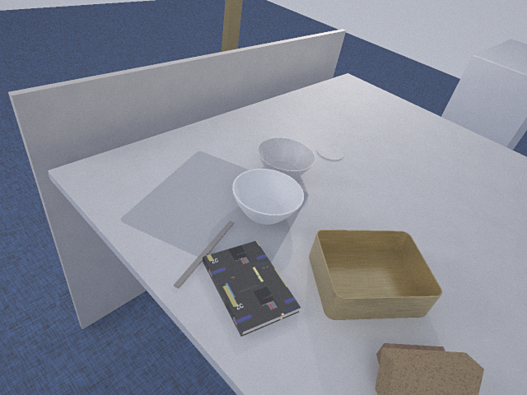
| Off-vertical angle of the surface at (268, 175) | 22 degrees |
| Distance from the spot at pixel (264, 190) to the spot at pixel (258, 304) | 34.4 cm |
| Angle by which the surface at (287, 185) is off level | 65 degrees |
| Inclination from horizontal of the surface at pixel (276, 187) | 59 degrees |
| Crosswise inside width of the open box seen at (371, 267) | 17.1 cm |
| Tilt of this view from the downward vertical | 50 degrees |
